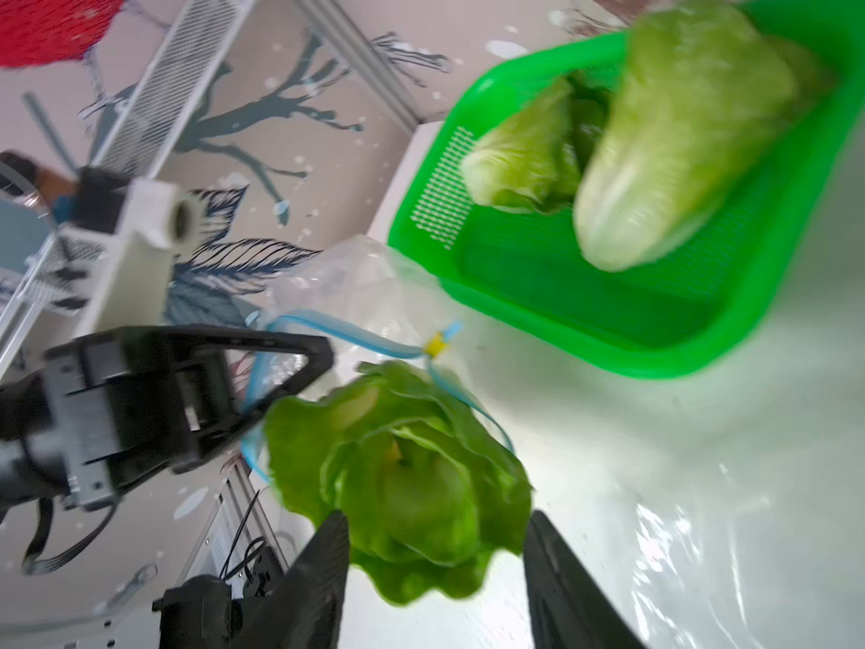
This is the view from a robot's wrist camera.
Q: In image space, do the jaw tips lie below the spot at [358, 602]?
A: no
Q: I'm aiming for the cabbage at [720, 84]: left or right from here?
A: right
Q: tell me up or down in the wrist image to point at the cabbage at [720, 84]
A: up
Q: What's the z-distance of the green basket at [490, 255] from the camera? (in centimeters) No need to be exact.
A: 47 cm
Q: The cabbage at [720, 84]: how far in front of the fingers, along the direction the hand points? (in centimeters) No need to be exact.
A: 19 cm
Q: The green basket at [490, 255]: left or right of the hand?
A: right
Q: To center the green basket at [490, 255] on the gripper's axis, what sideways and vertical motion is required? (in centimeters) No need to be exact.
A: right: 7 cm, down: 5 cm
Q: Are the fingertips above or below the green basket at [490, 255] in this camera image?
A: below
